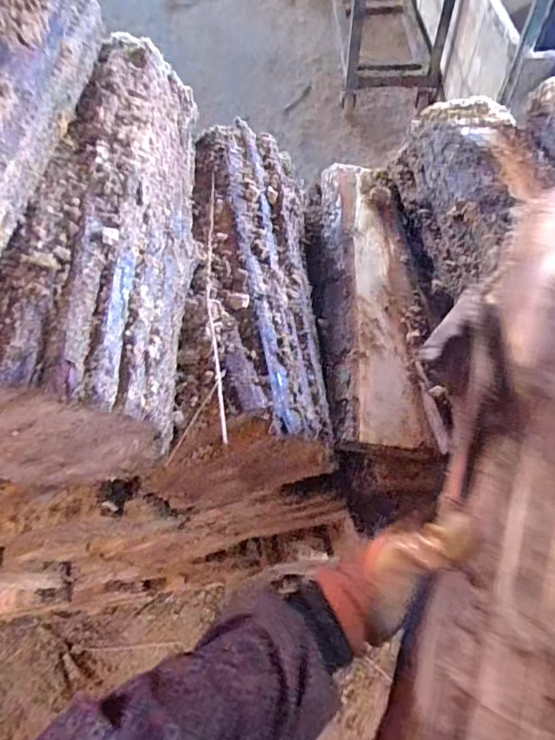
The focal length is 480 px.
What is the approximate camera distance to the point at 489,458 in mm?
343

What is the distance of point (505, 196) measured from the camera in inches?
22.55

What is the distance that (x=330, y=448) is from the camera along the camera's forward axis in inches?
17.02

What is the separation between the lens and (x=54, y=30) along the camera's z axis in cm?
48.9

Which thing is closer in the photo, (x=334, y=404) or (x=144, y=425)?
(x=144, y=425)

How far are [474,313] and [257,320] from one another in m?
0.20

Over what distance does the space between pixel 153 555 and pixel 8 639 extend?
99.8 centimetres

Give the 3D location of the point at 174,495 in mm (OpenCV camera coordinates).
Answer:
(-102, 124, 478)

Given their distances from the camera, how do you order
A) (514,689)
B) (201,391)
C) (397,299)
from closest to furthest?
(514,689) → (201,391) → (397,299)

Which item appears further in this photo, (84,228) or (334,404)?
(334,404)

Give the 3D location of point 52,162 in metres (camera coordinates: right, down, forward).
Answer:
(-0.210, -0.194, 0.453)

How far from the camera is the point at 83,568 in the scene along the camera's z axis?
33.31 inches

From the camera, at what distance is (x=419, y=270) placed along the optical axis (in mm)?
639

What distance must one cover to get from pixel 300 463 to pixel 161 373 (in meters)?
0.15

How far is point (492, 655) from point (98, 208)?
44.7cm

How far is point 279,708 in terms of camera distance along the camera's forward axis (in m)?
0.32

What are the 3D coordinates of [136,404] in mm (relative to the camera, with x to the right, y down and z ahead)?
(-99, 25, 340)

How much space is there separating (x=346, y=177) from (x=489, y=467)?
547mm

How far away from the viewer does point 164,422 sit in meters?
0.37

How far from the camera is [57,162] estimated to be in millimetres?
459

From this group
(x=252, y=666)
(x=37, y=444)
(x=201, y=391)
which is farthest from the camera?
(x=201, y=391)

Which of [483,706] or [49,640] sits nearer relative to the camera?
[483,706]

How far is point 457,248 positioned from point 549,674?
1.510 ft
